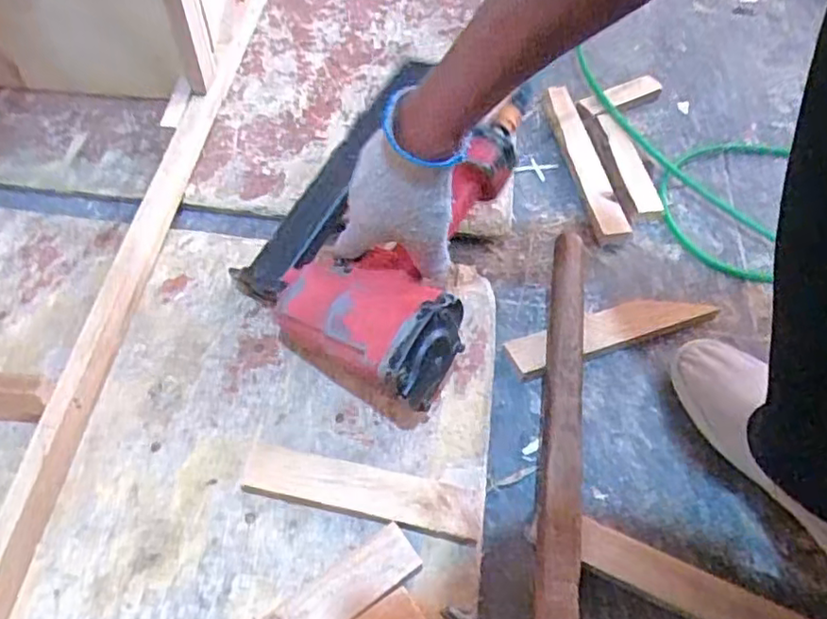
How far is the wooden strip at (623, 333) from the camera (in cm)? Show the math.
Edges: (515, 368), (711, 304)
True size ~ 20.0 cm
Size in the image = sqrt((711 - 515)**2 + (368 - 304)**2) = 206 px
Focal length ~ 640 px
Depth = focal length * true size / size in the image = 640 * 20.0 / 206 = 62.1 cm
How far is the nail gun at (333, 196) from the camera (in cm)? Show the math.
Edges: (428, 64), (241, 290)
True size ~ 27.6 cm
Size in the image = sqrt((428 - 241)**2 + (290 - 64)**2) = 293 px
Depth = focal length * true size / size in the image = 640 * 27.6 / 293 = 60.3 cm
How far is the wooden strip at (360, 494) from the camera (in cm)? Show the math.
Edges: (244, 463), (481, 521)
True size ~ 19.2 cm
Size in the image = sqrt((481 - 244)**2 + (521 - 463)**2) = 244 px
Depth = focal length * true size / size in the image = 640 * 19.2 / 244 = 50.4 cm
